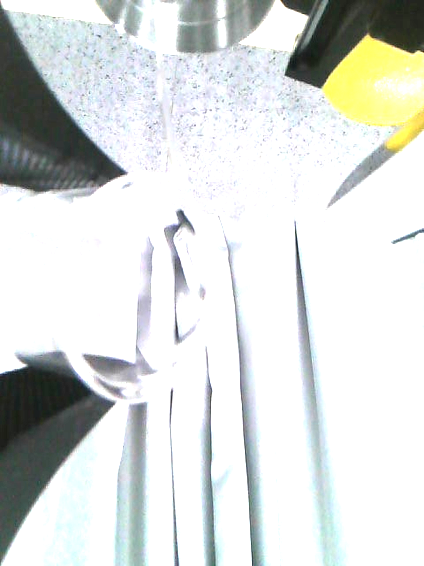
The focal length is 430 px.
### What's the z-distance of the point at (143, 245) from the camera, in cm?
Roughly 10.2 centimeters.

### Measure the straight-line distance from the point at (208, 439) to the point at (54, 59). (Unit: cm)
~45.9 centimeters

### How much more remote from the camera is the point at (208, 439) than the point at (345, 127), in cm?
Just about 14.0 centimeters.

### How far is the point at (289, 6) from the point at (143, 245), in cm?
Roughly 10.6 centimeters in a straight line.

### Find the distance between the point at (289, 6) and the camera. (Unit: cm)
It's roughly 14.9 centimeters from the lens.

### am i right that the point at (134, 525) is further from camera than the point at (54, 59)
yes

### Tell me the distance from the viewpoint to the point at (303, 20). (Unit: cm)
28.6 centimeters, roughly.

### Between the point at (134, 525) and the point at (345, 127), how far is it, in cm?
About 52.1 centimeters apart.

